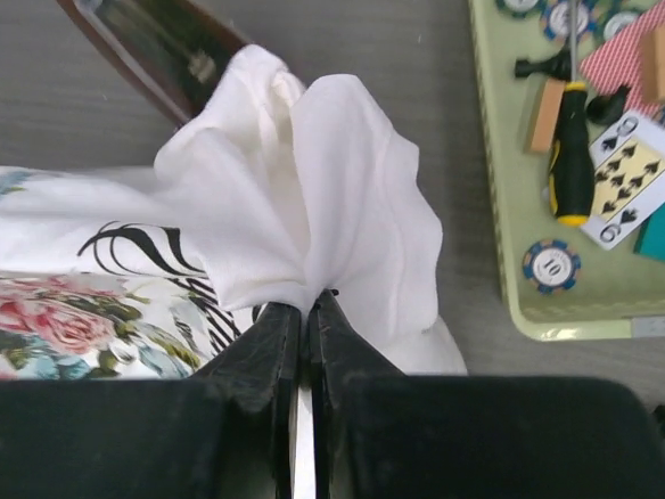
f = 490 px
Operator: How far does the camera sit from the point at (34, 30)?
Robot: Approximately 459 mm
Operator: Is the point at (222, 51) at a shallower depth than the point at (112, 386)? Answer yes or no.
Robot: No
Operator: So how far is the point at (208, 19) from the point at (34, 30)?
Robot: Approximately 271 mm
Operator: Give the 3D distance separating the point at (339, 68) and the point at (112, 386).
Robot: Approximately 409 mm
Operator: how far away is the point at (339, 68) from the camera in this shot
Robot: Approximately 409 mm
Operator: distance the point at (659, 319) and the point at (639, 365)
Robot: Approximately 97 mm
